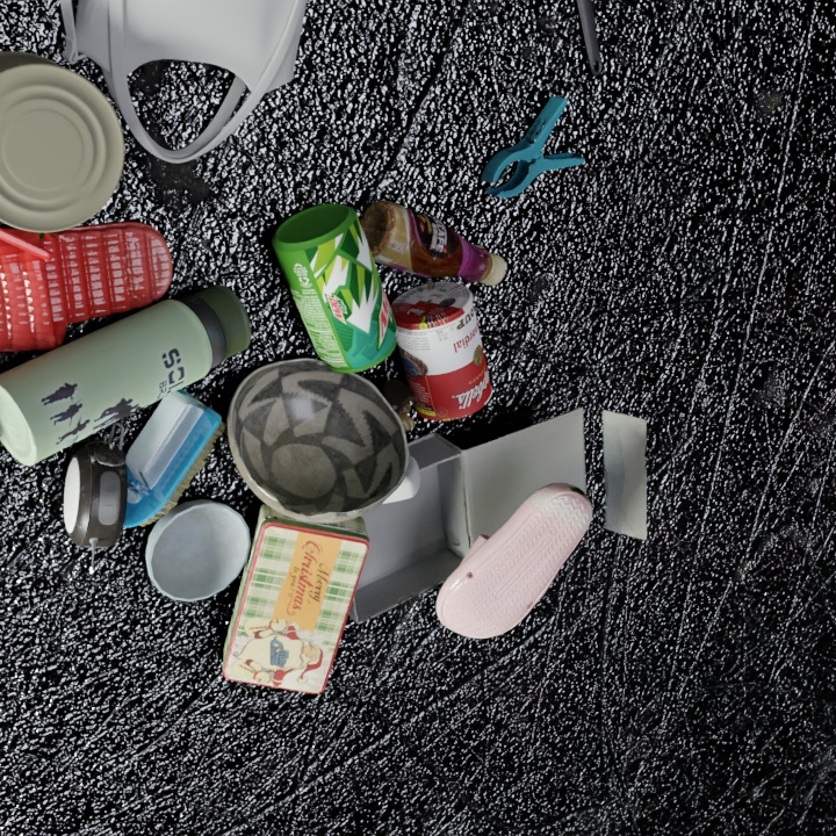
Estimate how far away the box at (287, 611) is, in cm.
110.1
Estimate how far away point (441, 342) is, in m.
1.054
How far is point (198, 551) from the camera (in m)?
1.032
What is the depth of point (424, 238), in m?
1.034
